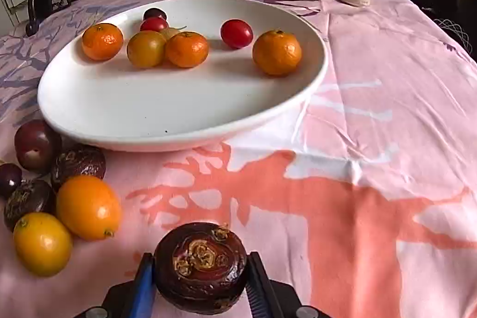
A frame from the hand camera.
Side to side, the width of the dark brown wrinkled fruit at x=200, y=259 is about 4 centimetres.
The distance from the camera to the plate at x=113, y=104 comes out to 22 centimetres.
Judging by eye, the dark brown wrinkled fruit at x=200, y=259 is 11 centimetres from the camera.
